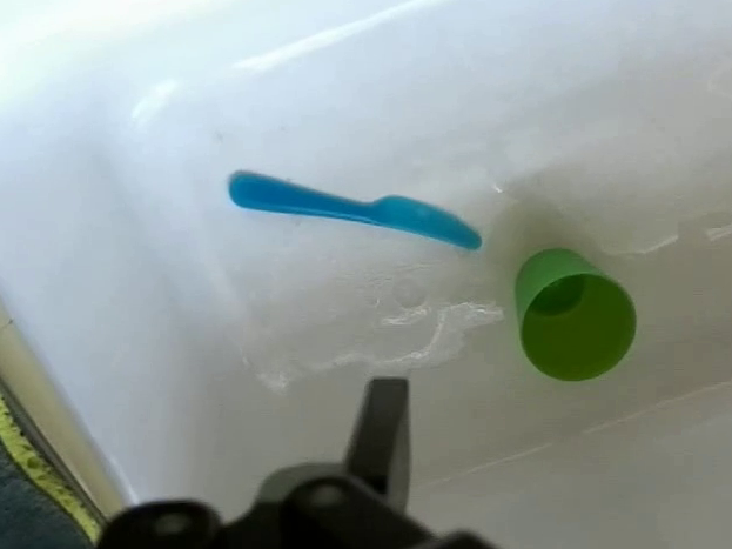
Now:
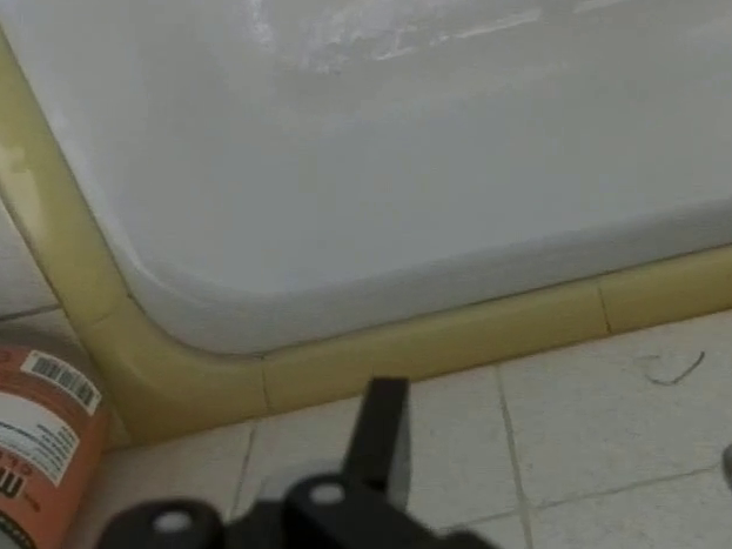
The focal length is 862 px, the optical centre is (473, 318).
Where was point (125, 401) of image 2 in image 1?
out of view
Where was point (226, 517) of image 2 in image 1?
on the gripper
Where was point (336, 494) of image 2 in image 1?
on the gripper
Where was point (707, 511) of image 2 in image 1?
out of view
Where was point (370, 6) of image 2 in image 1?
hidden
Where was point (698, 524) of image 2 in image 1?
out of view
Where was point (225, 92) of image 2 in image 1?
hidden
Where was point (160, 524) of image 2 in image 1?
on the gripper
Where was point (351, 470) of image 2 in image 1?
on the gripper
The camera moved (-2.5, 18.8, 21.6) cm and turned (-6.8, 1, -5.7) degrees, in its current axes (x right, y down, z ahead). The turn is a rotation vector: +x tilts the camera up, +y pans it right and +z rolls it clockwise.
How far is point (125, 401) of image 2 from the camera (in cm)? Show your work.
Same point in image 1: out of view, so can't triangulate
Depth ≈ 36.3 cm
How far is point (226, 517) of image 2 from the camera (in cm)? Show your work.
Same point in image 1: it moves with the camera, so can't triangulate
Depth ≈ 32.6 cm
